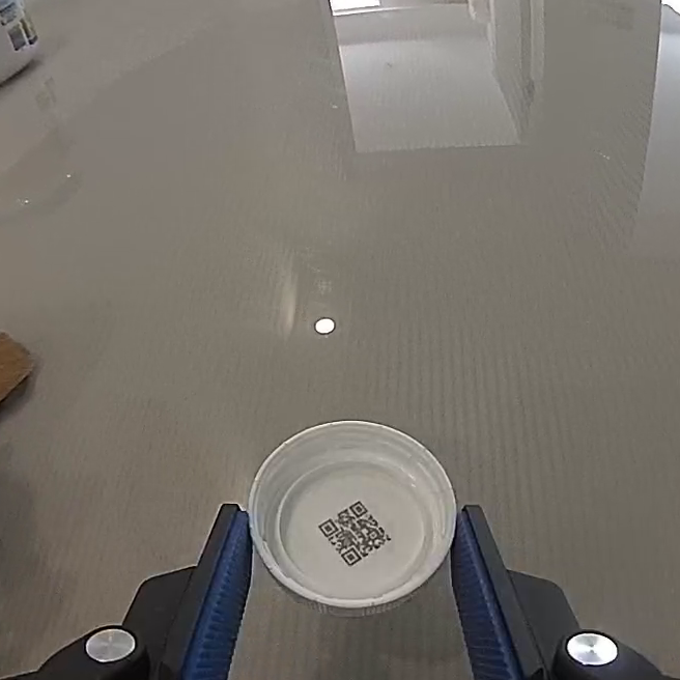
Across, is the white lid bigger than 0.091 metres?
Answer: Nope
I'd like the distance from the camera to the white lid. Report lengths in m.
Answer: Roughly 0.12 metres.
